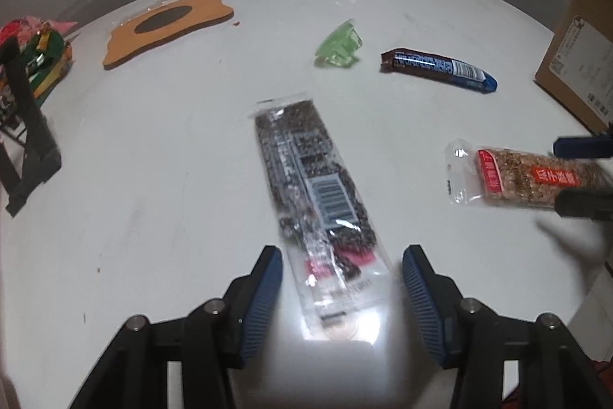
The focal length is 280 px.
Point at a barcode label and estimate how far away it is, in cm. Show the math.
Location: (334, 208)
Edges: (315, 208), (347, 195)
Apparent span = √((347 − 315)² + (208 − 195)²) = 35 px
Real span ≈ 1.9 cm
Distance from the camera = focal length × real span ÷ apparent span = 280 × 1.9 ÷ 35 = 15.2 cm
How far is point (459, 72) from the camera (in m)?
0.216
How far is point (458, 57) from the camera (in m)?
0.262
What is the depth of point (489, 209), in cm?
15.1
